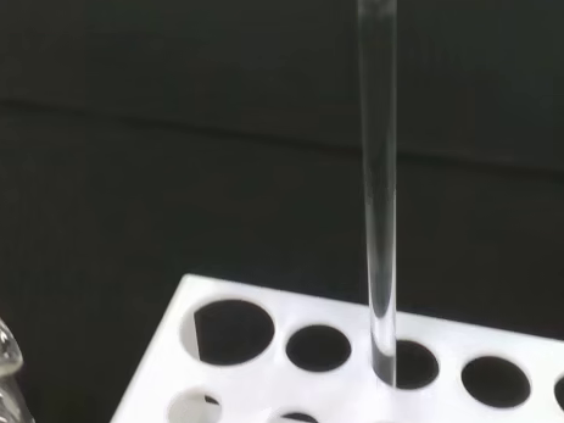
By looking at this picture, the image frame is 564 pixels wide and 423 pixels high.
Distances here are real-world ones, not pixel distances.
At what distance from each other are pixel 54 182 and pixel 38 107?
8.1 cm

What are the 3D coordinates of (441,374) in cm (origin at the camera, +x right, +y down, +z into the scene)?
(5.0, 5.1, 23.1)

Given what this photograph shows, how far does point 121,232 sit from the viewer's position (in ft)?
1.34

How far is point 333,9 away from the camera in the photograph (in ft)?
1.97

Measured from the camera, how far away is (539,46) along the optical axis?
1.815 feet

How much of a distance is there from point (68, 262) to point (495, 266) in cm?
22.2

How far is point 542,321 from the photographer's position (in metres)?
0.36

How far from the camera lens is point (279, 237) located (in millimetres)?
405

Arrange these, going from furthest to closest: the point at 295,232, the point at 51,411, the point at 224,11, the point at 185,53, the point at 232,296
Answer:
the point at 224,11, the point at 185,53, the point at 295,232, the point at 51,411, the point at 232,296

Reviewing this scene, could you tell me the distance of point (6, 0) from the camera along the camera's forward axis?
612 millimetres

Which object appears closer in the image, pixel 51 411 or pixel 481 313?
pixel 51 411

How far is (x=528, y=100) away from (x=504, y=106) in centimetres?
1.8

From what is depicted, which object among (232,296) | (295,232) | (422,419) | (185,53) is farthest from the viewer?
(185,53)

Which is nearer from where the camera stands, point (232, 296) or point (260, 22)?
point (232, 296)

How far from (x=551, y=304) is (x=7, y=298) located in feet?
0.88

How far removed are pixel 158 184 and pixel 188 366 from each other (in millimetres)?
219

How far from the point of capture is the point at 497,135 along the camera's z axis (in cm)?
47.1

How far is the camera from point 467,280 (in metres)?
0.38

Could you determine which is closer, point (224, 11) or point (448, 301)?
point (448, 301)

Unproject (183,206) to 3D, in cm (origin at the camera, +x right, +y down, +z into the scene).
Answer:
(-5.6, -0.3, 42.5)

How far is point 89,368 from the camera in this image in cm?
34.3

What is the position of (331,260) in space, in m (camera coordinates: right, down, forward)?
(0.026, 0.026, 0.391)

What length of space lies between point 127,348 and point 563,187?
10.34 inches
